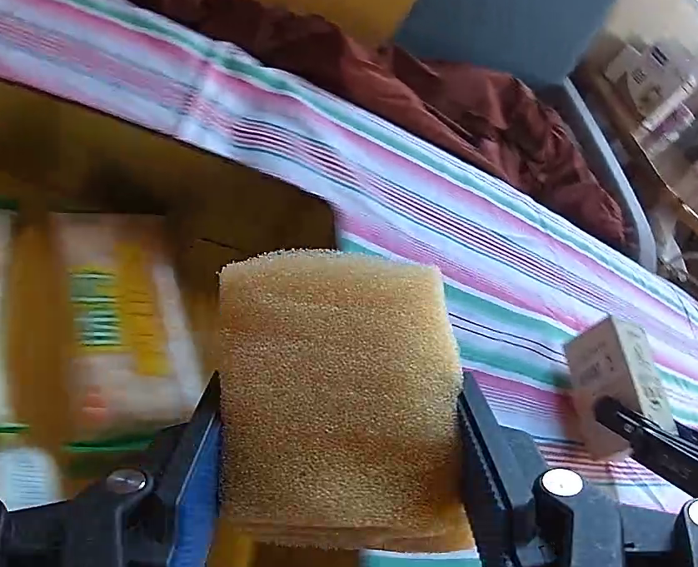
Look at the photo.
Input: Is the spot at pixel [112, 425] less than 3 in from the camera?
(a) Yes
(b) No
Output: b
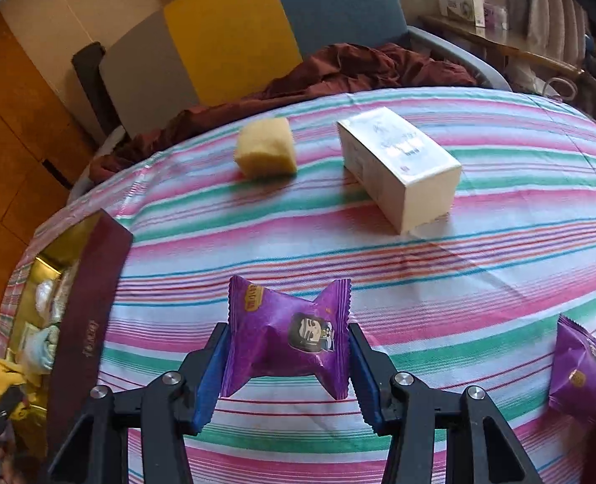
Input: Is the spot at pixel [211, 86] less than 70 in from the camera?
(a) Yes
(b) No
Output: a
